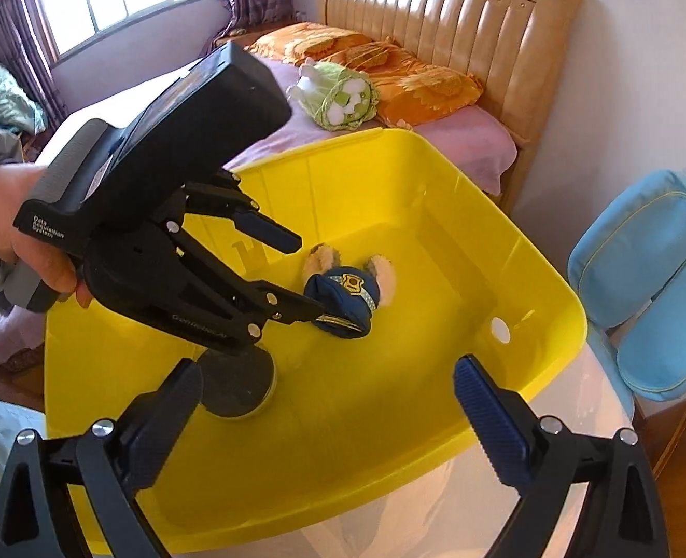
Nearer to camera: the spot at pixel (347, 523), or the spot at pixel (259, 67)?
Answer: the spot at pixel (259, 67)
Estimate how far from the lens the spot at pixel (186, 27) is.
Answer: roughly 1.93 m
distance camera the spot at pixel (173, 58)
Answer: roughly 2.09 m
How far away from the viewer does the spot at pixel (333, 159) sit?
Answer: roughly 0.26 m
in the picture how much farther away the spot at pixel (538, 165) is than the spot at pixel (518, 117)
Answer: roughly 0.14 m
